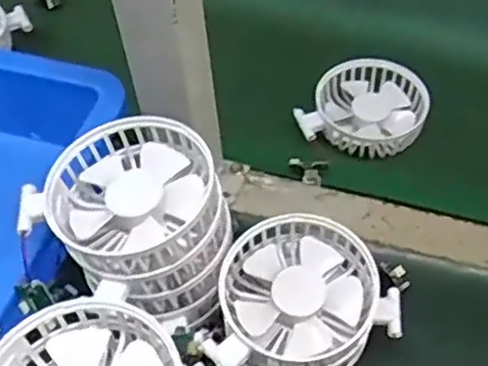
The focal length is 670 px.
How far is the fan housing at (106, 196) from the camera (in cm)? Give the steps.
Opposite edges: (21, 196), (221, 196)
Physical span ≈ 11.2 cm
Span in the image = 221 - 21 = 200 px
Distance = focal length × physical span / span in the image = 670 × 11.2 / 200 = 37.5 cm
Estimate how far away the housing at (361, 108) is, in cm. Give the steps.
Opposite edges: (292, 111), (429, 111)
Physical span ≈ 11.3 cm
Span in the image = 429 - 292 = 137 px
Distance = focal length × physical span / span in the image = 670 × 11.3 / 137 = 55.3 cm
